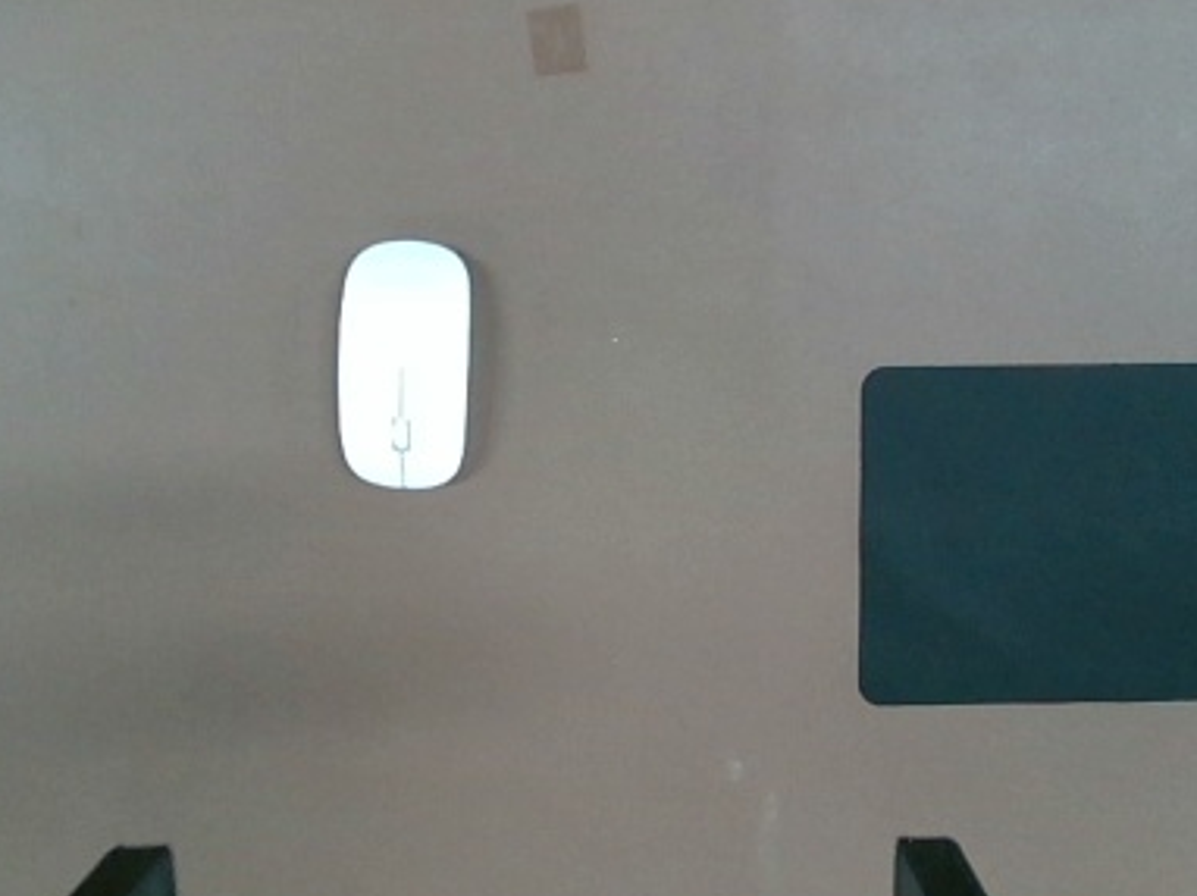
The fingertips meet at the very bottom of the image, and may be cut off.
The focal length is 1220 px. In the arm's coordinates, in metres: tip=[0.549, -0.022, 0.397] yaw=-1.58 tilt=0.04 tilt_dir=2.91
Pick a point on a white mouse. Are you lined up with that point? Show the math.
White mouse: pixel (402, 336)
Where the gripper would land: (603, 432)
Error right in the image ≈ -0.088 m
Error up in the image ≈ 0.047 m
Image right, in the arm's axes = (cos(yaw), sin(yaw)) = (cos(-1.58), sin(-1.58)) = (-0.009, -1.000)
Image up, in the arm's axes = (-sin(yaw), cos(yaw)) = (1.000, -0.009)
Move = error right · image right + error up · image up = -0.088 · (-0.009, -1.000) + 0.047 · (1.000, -0.009) = (0.048, 0.088) m
Target = tip + move = (0.549, -0.022) + (0.048, 0.088) = (0.597, 0.066) m
Distance to move = √(0.048² + 0.088²) = 0.100 m
Lined up (within 0.02 m)? 0.100 ≥ 0.02, so no
